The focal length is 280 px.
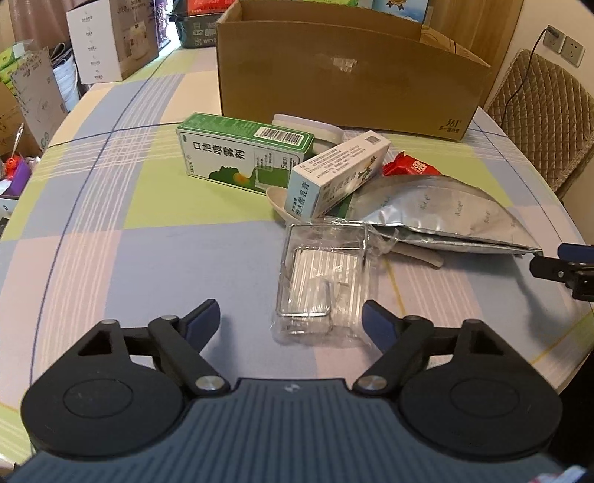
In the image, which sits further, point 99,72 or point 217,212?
point 99,72

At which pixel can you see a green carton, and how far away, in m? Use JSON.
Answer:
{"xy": [237, 156], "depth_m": 0.217}

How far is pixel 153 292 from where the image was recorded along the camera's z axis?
0.18 meters

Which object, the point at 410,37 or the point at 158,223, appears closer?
the point at 158,223

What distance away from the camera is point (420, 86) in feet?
0.87

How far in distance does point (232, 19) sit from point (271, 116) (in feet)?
0.48

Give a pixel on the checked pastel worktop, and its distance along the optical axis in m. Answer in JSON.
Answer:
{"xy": [111, 230], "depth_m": 0.208}

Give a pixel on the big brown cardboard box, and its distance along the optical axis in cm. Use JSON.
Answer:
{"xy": [345, 74], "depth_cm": 25.8}

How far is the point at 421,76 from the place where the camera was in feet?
0.84

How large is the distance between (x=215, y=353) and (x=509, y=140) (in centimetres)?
58.3

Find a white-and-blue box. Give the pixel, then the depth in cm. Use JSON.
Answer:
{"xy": [338, 174], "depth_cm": 19.2}

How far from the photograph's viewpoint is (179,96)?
35.2cm

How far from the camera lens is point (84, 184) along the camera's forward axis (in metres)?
0.24

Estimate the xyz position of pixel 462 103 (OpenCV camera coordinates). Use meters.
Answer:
(0.224, -0.175, 0.284)

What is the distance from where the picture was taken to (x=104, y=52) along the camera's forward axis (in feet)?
1.10

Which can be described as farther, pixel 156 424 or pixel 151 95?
pixel 151 95

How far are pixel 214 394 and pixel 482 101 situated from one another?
48.63 inches

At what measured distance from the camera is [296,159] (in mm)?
203

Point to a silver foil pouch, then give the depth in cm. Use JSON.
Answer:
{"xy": [438, 207], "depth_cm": 19.0}

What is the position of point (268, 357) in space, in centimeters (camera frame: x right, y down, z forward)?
(-1.4, 7.6, 16.3)

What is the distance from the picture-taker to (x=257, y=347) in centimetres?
16.6

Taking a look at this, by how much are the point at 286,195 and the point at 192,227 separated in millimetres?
82
